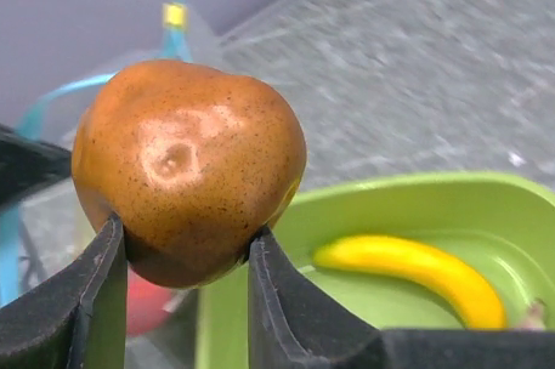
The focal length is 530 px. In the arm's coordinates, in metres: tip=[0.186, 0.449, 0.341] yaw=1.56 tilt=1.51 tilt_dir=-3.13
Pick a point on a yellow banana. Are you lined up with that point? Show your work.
Yellow banana: at (408, 260)
Spot straight below the gripper: (192, 235)
Offset right in the picture ≈ 0.091 m
Offset up in the picture ≈ 0.119 m (measured in the arm's xy plane; from this camera angle, the point appears below the landing spot)
Picture right, in the arm's axes = (cos(yaw), sin(yaw)) = (cos(1.56), sin(1.56)) = (0.011, 1.000)
Picture up, in the arm's axes = (-sin(yaw), cos(yaw)) = (-1.000, 0.011)
Move = offset right · picture right + offset up · picture up = 0.091 · (0.011, 1.000) + 0.119 · (-1.000, 0.011) = (-0.118, 0.092) m
Target = tip + move = (0.186, 0.449) + (-0.118, 0.092) = (0.068, 0.541) m
Distance to move = √((-0.118)² + 0.092²) = 0.150 m
Lined up (within 0.02 m)? 0.150 ≥ 0.02, so no
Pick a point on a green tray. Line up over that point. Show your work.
Green tray: at (487, 215)
Spot straight below the gripper: (192, 235)
Offset right in the picture ≈ 0.157 m
Offset up in the picture ≈ 0.148 m
Picture right, in the arm's axes = (cos(yaw), sin(yaw)) = (cos(1.56), sin(1.56)) = (0.011, 1.000)
Picture up, in the arm's axes = (-sin(yaw), cos(yaw)) = (-1.000, 0.011)
Move = offset right · picture right + offset up · picture up = 0.157 · (0.011, 1.000) + 0.148 · (-1.000, 0.011) = (-0.146, 0.159) m
Target = tip + move = (0.186, 0.449) + (-0.146, 0.159) = (0.040, 0.608) m
Distance to move = √((-0.146)² + 0.159²) = 0.216 m
Lined up already (within 0.02 m)? 0.216 ≥ 0.02, so no
